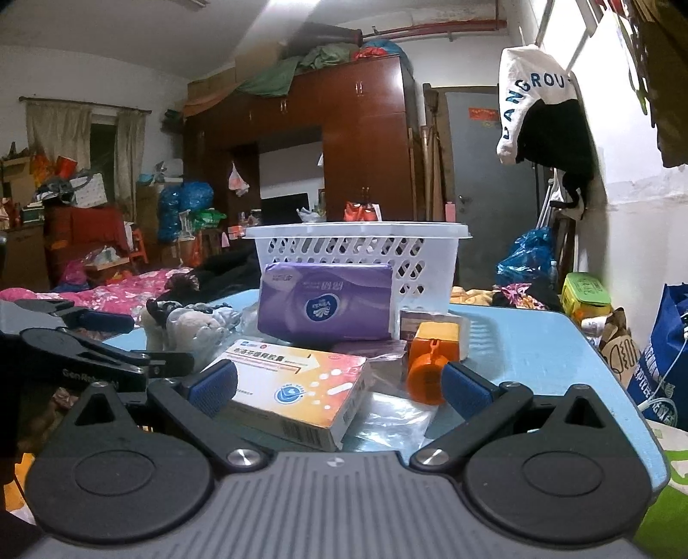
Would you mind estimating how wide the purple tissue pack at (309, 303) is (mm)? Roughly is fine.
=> 69
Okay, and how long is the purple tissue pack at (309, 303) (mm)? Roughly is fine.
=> 118
